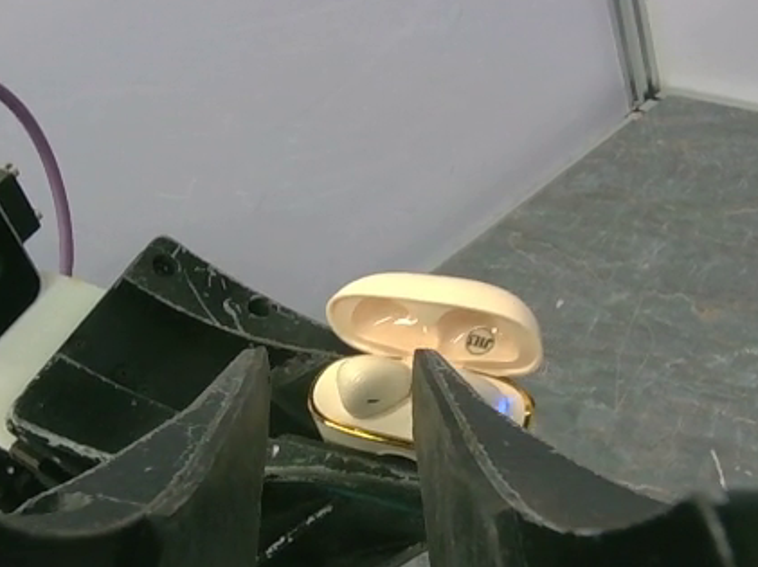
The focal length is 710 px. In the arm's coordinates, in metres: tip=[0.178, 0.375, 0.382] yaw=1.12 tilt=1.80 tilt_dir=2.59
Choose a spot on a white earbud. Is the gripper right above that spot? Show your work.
White earbud: at (373, 384)
Going straight down, the gripper lands at: (390, 450)
Offset right in the picture ≈ 0.001 m
Offset up in the picture ≈ 0.013 m
Picture right, in the arm's axes = (cos(yaw), sin(yaw)) = (cos(1.12), sin(1.12)) = (0.436, 0.900)
Picture up, in the arm's axes = (-sin(yaw), cos(yaw)) = (-0.900, 0.436)
Move = offset right · picture right + offset up · picture up = 0.001 · (0.436, 0.900) + 0.013 · (-0.900, 0.436) = (-0.011, 0.007) m
New position = tip + move = (0.178, 0.375) + (-0.011, 0.007) = (0.167, 0.382) m
Distance to move = √((-0.011)² + 0.007²) = 0.013 m
Lined up (within 0.02 m)? 0.013 < 0.02, so yes
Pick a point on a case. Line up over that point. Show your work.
Case: at (481, 326)
Going straight down, the gripper lands at: (390, 450)
Offset right in the picture ≈ 0.029 m
Offset up in the picture ≈ 0.013 m
Picture right, in the arm's axes = (cos(yaw), sin(yaw)) = (cos(1.12), sin(1.12)) = (0.436, 0.900)
Picture up, in the arm's axes = (-sin(yaw), cos(yaw)) = (-0.900, 0.436)
Move = offset right · picture right + offset up · picture up = 0.029 · (0.436, 0.900) + 0.013 · (-0.900, 0.436) = (0.001, 0.032) m
New position = tip + move = (0.178, 0.375) + (0.001, 0.032) = (0.179, 0.407) m
Distance to move = √(0.001² + 0.032²) = 0.032 m
Lined up to begin with (within 0.02 m)? 0.032 ≥ 0.02, so no
